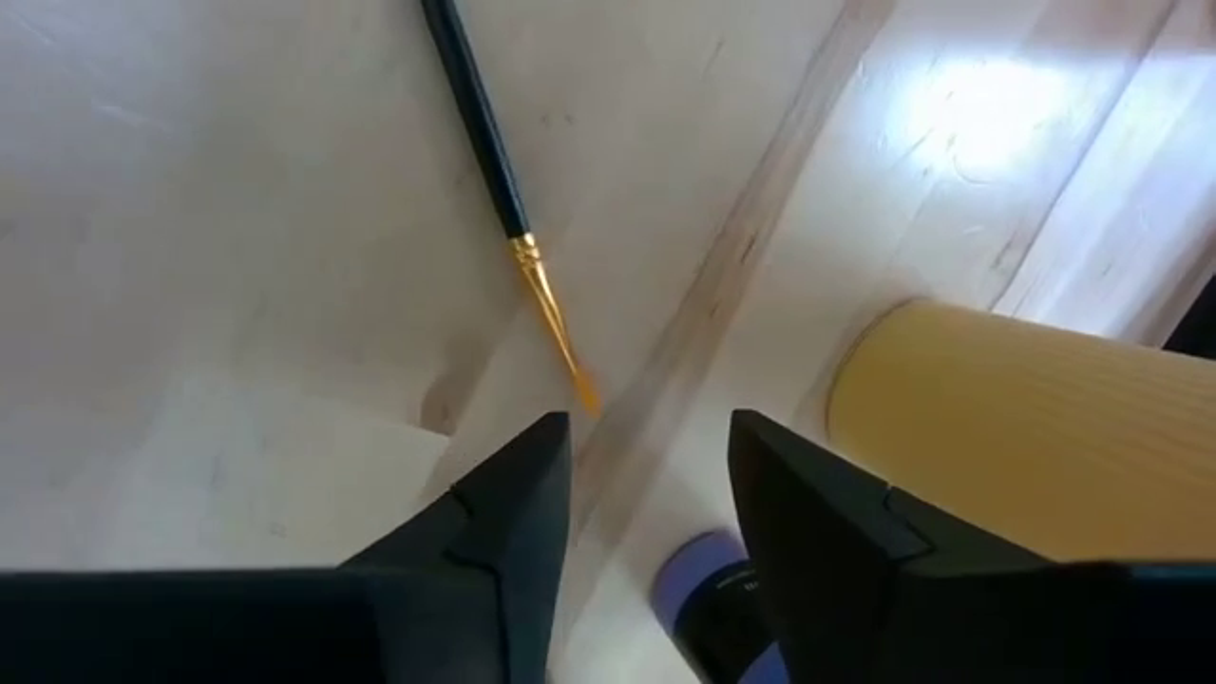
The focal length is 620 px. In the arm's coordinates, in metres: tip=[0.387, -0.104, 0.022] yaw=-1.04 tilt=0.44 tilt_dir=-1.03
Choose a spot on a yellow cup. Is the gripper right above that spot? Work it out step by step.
Yellow cup: at (1036, 428)
Spot straight below the gripper: (590, 375)
Error right in the image ~ 0.073 m
Error up in the image ~ -0.004 m
Image right, in the arm's axes = (cos(yaw), sin(yaw)) = (cos(-1.04), sin(-1.04)) = (0.506, -0.862)
Image up, in the arm's axes = (-sin(yaw), cos(yaw)) = (0.862, 0.506)
Move = error right * image right + error up * image up = 0.073 * (0.506, -0.862) + (-0.004) * (0.862, 0.506) = (0.033, -0.065) m
New position = tip + move = (0.387, -0.104) + (0.033, -0.065) = (0.420, -0.169) m
Length of the move = sqrt(0.033**2 + (-0.065)**2) = 0.073 m
Lined up (within 0.02 m)? 0.073 >= 0.02, so no
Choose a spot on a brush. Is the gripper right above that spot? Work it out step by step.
Brush: at (498, 198)
Spot straight below the gripper: (590, 375)
Error right in the image ~ -0.021 m
Error up in the image ~ 0.040 m
Image right, in the arm's axes = (cos(yaw), sin(yaw)) = (cos(-1.04), sin(-1.04)) = (0.506, -0.862)
Image up, in the arm's axes = (-sin(yaw), cos(yaw)) = (0.862, 0.506)
Move = error right * image right + error up * image up = -0.021 * (0.506, -0.862) + 0.040 * (0.862, 0.506) = (0.024, 0.038) m
New position = tip + move = (0.387, -0.104) + (0.024, 0.038) = (0.411, -0.066) m
Length of the move = sqrt(0.024**2 + 0.038**2) = 0.045 m
Lined up (within 0.02 m)? 0.045 >= 0.02, so no
